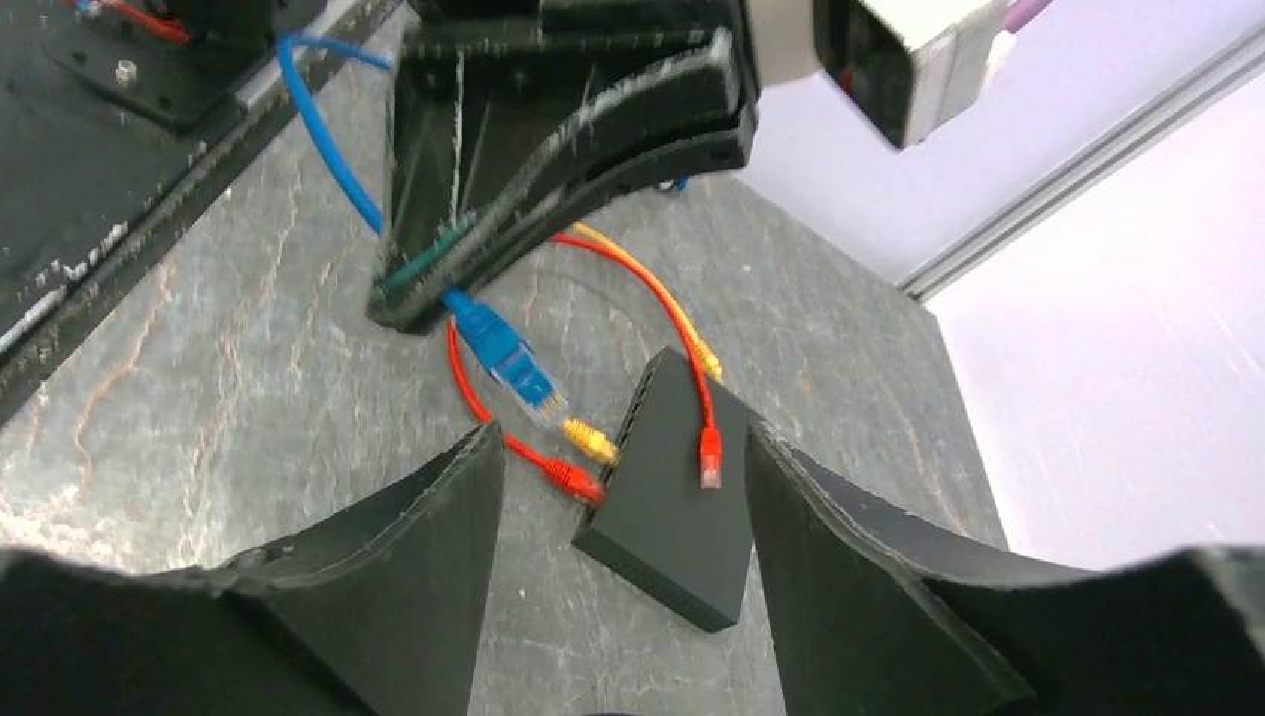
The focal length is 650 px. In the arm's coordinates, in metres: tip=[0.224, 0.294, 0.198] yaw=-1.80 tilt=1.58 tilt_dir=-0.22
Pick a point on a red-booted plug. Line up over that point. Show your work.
Red-booted plug: pixel (709, 443)
Going straight down, the gripper lands at: (368, 638)
Error right in the image ≈ 0.165 m
Error up in the image ≈ 0.135 m
Image right, in the arm's axes = (cos(yaw), sin(yaw)) = (cos(-1.80), sin(-1.80)) = (-0.227, -0.974)
Image up, in the arm's axes = (-sin(yaw), cos(yaw)) = (0.974, -0.227)
Move = error right × image right + error up × image up = 0.165 × (-0.227, -0.974) + 0.135 × (0.974, -0.227) = (0.094, -0.191) m
Target = tip + move = (0.224, 0.294) + (0.094, -0.191) = (0.318, 0.103) m
Length of the move = √(0.094² + (-0.191)²) = 0.213 m
Lined up already (within 0.02 m)? 0.213 ≥ 0.02, so no
